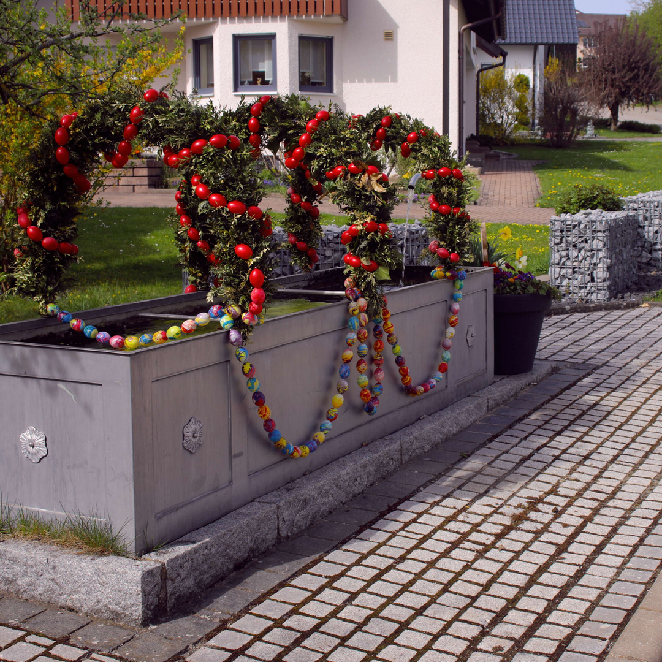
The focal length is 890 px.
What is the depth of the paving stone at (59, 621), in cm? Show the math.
Edge pixels: (21, 624), (89, 621)
Physical size: about 27.5 cm
Apparent size = sqrt((89 - 21)^2 + (624 - 621)^2) = 68 px
Depth = focal length * physical size / apparent size = 890 * 27.5 / 68 = 359.9 cm
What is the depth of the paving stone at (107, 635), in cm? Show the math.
Edge pixels: (75, 631), (128, 640)
Physical size: about 21.4 cm
Apparent size = sqrt((128 - 75)^2 + (640 - 631)^2) = 54 px
Depth = focal length * physical size / apparent size = 890 * 21.4 / 54 = 352.7 cm
